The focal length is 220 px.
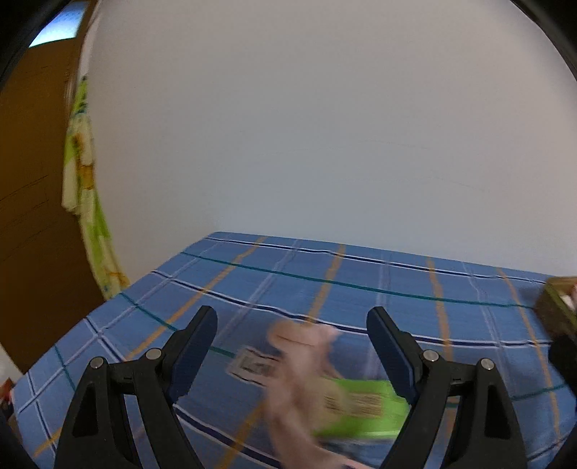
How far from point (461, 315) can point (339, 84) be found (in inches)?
14.29

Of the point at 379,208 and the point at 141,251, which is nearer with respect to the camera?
the point at 379,208

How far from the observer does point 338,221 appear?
1.236 ft

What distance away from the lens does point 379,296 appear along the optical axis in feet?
0.821

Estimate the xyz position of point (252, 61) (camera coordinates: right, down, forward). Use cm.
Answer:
(-6.7, -33.6, 29.4)

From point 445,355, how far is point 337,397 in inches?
4.86

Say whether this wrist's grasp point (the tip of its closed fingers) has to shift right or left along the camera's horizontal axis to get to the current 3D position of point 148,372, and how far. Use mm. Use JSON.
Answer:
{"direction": "left", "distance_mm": 48}

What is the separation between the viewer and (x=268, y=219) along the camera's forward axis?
16.94 inches

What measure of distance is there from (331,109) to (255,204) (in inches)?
8.99

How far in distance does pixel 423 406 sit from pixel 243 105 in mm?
445

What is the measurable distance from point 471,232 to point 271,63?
448 mm

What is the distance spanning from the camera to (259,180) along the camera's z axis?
0.400 metres

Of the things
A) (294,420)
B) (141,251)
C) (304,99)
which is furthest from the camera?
(141,251)

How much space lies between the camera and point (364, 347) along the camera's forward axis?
0.185 meters

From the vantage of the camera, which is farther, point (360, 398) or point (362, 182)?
point (362, 182)

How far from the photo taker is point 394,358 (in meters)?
0.075

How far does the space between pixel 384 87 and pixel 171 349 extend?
0.380 meters

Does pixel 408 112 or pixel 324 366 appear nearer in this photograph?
pixel 324 366

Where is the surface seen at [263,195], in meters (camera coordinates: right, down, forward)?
(-0.049, -0.098, 0.412)

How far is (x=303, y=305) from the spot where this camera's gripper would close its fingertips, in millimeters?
123

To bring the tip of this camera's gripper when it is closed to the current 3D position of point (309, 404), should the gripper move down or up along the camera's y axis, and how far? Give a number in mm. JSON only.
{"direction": "down", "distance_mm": 67}

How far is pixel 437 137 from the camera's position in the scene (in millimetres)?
250

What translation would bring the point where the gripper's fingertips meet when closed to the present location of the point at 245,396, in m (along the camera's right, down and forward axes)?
(-0.035, 0.084, 0.017)

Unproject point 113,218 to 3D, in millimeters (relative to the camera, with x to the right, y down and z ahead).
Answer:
(-755, -127, 730)

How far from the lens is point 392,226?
34.2cm

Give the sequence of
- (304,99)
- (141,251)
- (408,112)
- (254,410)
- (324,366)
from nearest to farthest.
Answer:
1. (254,410)
2. (324,366)
3. (408,112)
4. (304,99)
5. (141,251)

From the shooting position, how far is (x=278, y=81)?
300mm
